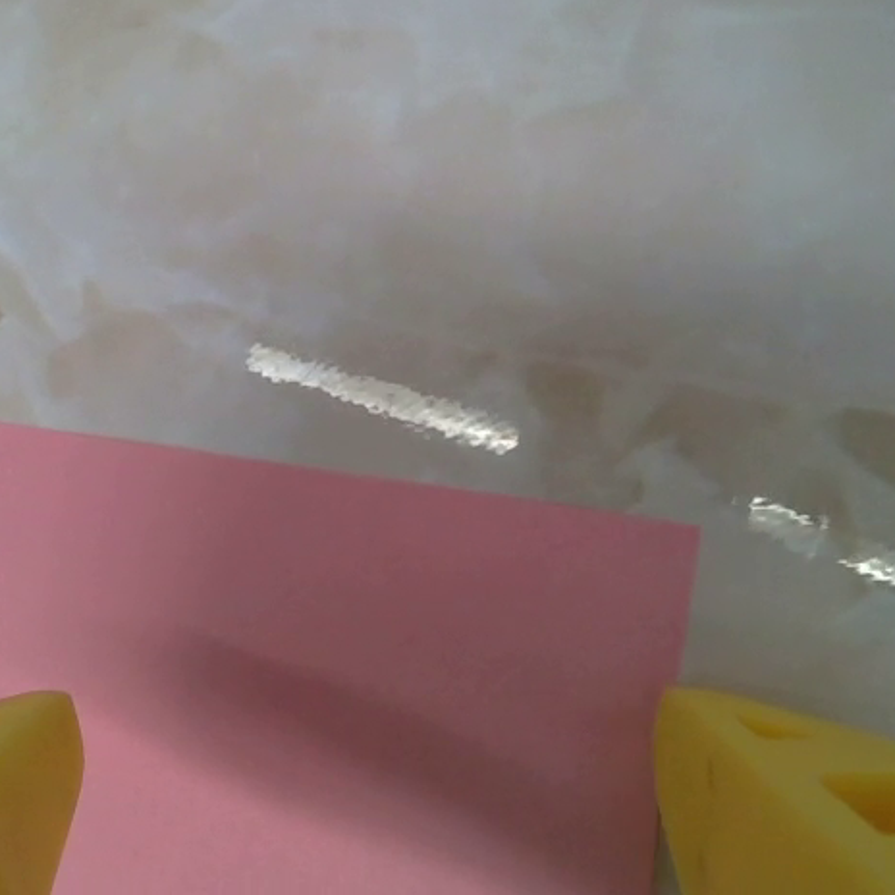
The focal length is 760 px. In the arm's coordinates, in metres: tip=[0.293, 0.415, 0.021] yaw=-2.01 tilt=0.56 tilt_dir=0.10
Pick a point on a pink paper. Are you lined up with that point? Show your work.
Pink paper: pixel (346, 683)
Going straight down, the gripper lands at: (392, 697)
Offset right in the picture ≈ -0.007 m
Offset up in the picture ≈ 0.001 m
Picture right, in the arm's axes = (cos(yaw), sin(yaw)) = (cos(-2.01), sin(-2.01)) = (-0.425, -0.905)
Picture up, in the arm's axes = (-sin(yaw), cos(yaw)) = (0.905, -0.425)
Move = offset right × picture right + offset up × picture up = -0.007 × (-0.425, -0.905) + 0.001 × (0.905, -0.425) = (0.004, 0.006) m
New position = tip + move = (0.293, 0.415) + (0.004, 0.006) = (0.297, 0.421) m
Distance to move = √(0.004² + 0.006²) = 0.007 m
Lined up (within 0.02 m)? 0.007 < 0.02, so yes
